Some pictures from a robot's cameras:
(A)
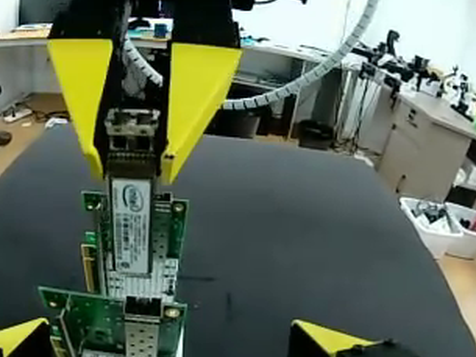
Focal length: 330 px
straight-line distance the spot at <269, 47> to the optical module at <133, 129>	2421 mm
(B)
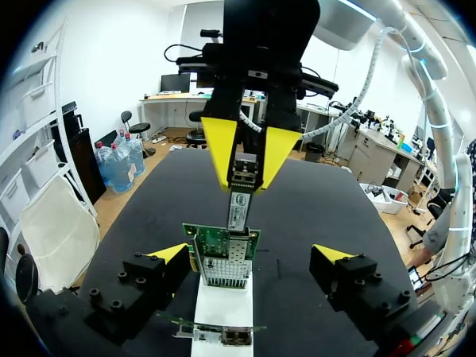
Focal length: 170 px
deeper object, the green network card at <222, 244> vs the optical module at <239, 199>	The green network card
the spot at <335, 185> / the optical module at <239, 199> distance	477 mm
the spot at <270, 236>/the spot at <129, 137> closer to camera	The spot at <270, 236>
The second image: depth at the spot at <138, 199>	352 mm
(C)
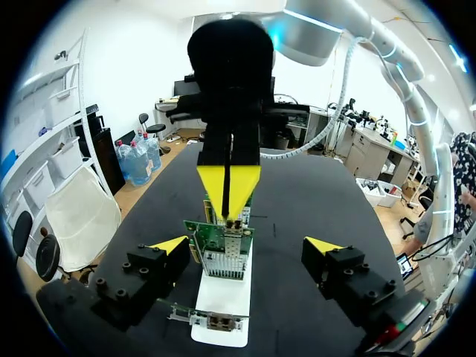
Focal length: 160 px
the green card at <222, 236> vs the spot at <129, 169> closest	The green card at <222, 236>
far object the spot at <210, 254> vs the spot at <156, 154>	The spot at <156, 154>
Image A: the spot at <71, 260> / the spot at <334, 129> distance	2594 mm
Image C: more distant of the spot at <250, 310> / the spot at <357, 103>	The spot at <357, 103>
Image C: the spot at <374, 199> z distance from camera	1368 mm
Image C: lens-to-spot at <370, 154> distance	1393 mm
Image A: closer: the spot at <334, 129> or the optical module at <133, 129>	The optical module at <133, 129>
